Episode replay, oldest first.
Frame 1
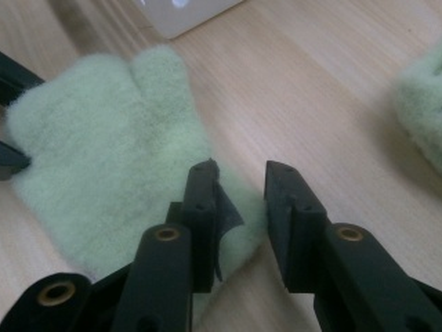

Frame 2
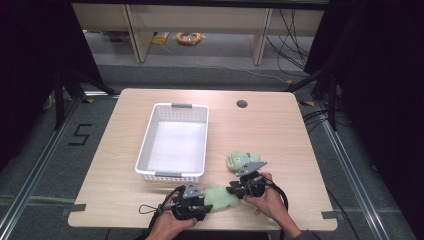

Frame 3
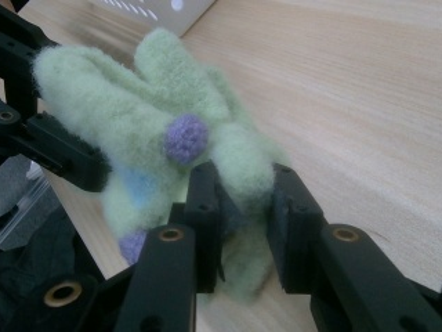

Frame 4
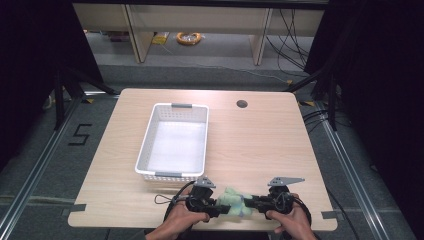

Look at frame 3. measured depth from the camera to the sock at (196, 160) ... 95 mm
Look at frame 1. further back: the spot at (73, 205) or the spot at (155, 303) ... The spot at (73, 205)
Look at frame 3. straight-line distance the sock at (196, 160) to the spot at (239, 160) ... 14 mm
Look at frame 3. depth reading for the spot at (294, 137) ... 142 mm
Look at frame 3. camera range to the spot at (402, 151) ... 119 mm
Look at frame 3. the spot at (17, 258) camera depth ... 339 mm
